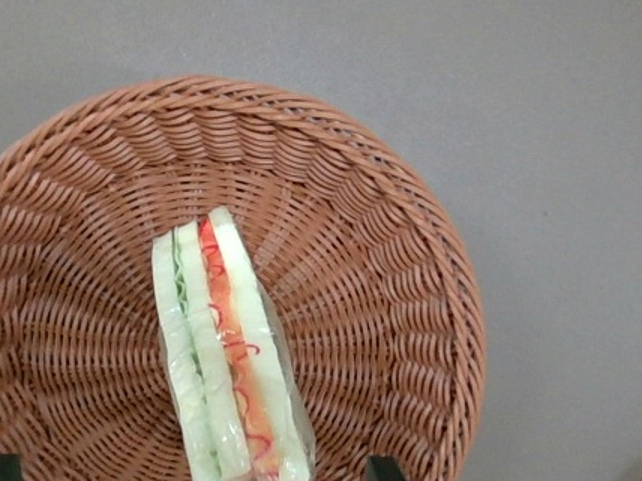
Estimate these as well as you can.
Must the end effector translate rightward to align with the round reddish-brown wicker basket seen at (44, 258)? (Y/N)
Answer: N
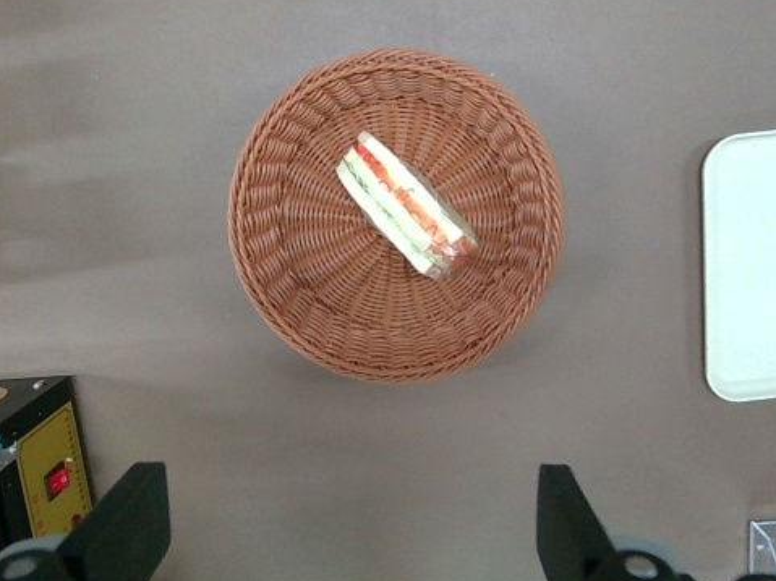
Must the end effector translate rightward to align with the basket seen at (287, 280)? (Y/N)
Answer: N
